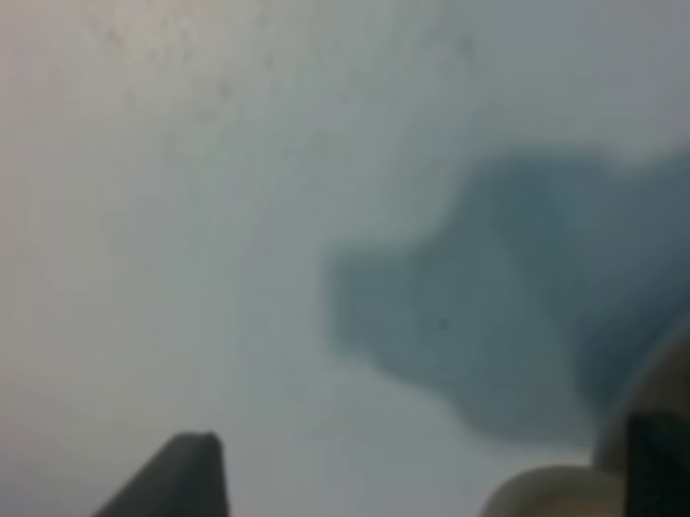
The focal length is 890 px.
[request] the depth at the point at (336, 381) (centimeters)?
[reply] about 16.8 centimeters
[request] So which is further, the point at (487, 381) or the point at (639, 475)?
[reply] the point at (487, 381)
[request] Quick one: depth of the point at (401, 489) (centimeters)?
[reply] about 17.4 centimeters
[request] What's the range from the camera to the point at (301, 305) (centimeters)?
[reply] about 16.3 centimeters
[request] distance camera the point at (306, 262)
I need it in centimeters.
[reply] about 16.0 centimeters
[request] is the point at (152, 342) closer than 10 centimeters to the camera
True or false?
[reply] false
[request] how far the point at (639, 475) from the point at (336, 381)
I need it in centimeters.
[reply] about 6.7 centimeters
